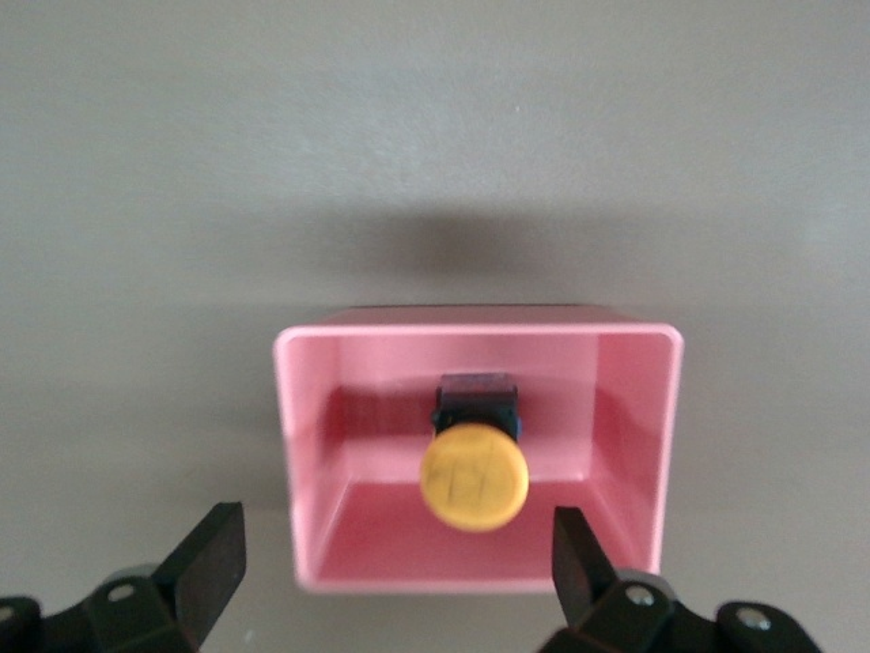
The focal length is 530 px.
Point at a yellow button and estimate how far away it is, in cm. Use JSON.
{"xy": [473, 472], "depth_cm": 18.7}
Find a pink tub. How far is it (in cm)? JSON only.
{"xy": [625, 407], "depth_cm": 23.1}
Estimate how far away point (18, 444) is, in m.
0.273
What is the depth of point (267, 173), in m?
0.242
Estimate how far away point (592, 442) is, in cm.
27.2
